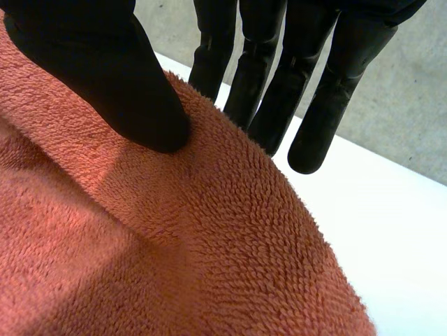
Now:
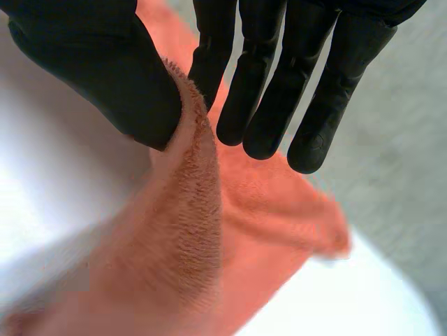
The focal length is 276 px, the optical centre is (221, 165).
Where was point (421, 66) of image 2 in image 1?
out of view
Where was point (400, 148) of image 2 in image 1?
out of view
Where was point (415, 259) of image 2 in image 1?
out of view
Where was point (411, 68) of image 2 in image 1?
out of view
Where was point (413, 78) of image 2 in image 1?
out of view
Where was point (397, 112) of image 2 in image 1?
out of view
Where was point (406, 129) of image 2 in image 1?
out of view
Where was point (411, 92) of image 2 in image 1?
out of view
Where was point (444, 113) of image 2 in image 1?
out of view
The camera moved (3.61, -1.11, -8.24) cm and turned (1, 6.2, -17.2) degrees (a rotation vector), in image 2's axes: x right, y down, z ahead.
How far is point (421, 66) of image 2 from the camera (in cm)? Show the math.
In image 1: out of view, so can't triangulate
Depth ≈ 50.8 cm
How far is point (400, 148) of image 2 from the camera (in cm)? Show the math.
In image 1: out of view, so can't triangulate
Depth ≈ 54.3 cm
